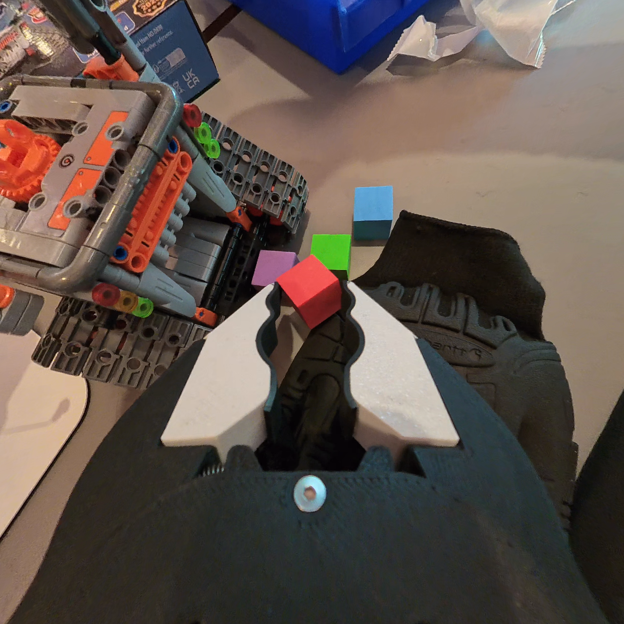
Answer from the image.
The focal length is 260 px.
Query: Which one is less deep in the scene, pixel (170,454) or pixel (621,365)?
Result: pixel (170,454)
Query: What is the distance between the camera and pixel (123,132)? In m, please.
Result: 0.094
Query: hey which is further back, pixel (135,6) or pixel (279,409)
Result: pixel (135,6)
